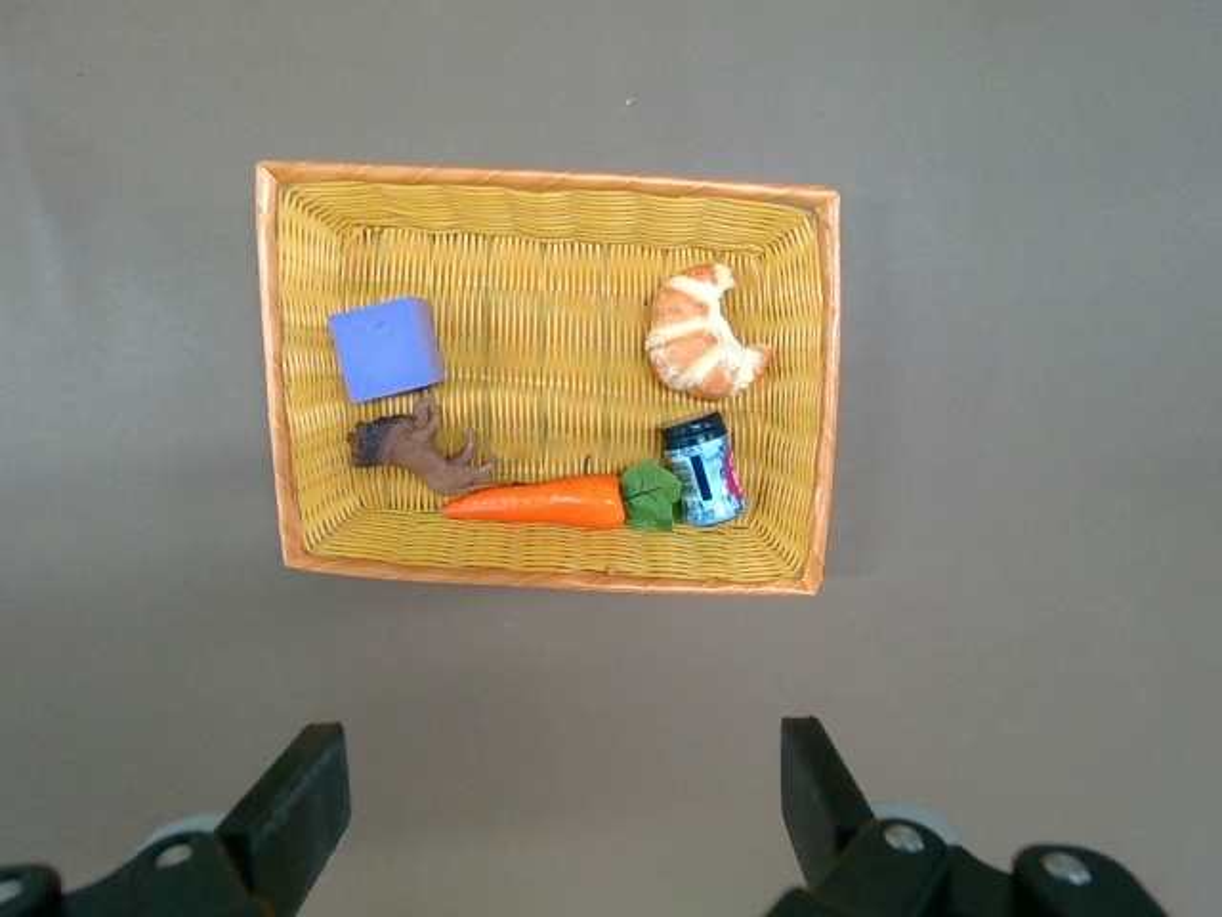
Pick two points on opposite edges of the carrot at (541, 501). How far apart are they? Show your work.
Physical size ≈ 13.2 cm
Opposite edges: (451, 501), (621, 501)
Apparent size = 621 - 451 = 170 px
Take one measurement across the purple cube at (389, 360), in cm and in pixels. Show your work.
Physical size ≈ 6.1 cm
Opposite edges: (376, 305), (398, 392)
Apparent size = sqrt((398 - 376)^2 + (392 - 305)^2) = 90 px
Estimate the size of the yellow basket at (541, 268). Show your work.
Physical size ≈ 39.4 cm
Opposite edges: (268, 368), (836, 391)
Apparent size = sqrt((836 - 268)^2 + (391 - 368)^2) = 568 px
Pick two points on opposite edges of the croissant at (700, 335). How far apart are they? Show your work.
Physical size ≈ 9.5 cm
Opposite edges: (669, 278), (733, 393)
Apparent size = sqrt((733 - 669)^2 + (393 - 278)^2) = 132 px
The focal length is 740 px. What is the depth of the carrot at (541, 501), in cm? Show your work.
Distance from the camera = focal length * physical size / apparent size = 740 * 13.2 / 170 = 57.5 cm
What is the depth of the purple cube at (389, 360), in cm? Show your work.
Distance from the camera = focal length * physical size / apparent size = 740 * 6.1 / 90 = 50.2 cm
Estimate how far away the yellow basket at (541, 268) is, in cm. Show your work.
Distance from the camera = focal length * physical size / apparent size = 740 * 39.4 / 568 = 51.3 cm
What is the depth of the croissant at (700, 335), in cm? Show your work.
Distance from the camera = focal length * physical size / apparent size = 740 * 9.5 / 132 = 53.3 cm
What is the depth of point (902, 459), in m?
0.58
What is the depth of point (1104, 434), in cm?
57.7
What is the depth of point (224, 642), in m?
0.61
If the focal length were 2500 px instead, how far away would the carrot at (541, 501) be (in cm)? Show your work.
Distance from the camera = focal length * physical size / apparent size = 2500 * 13.2 / 170 = 194.1 cm
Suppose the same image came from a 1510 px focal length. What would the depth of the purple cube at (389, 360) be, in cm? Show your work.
Distance from the camera = focal length * physical size / apparent size = 1510 * 6.1 / 90 = 102.3 cm
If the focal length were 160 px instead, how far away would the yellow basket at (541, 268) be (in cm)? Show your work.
Distance from the camera = focal length * physical size / apparent size = 160 * 39.4 / 568 = 11.1 cm
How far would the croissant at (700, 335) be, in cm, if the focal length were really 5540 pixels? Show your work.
Distance from the camera = focal length * physical size / apparent size = 5540 * 9.5 / 132 = 398.7 cm
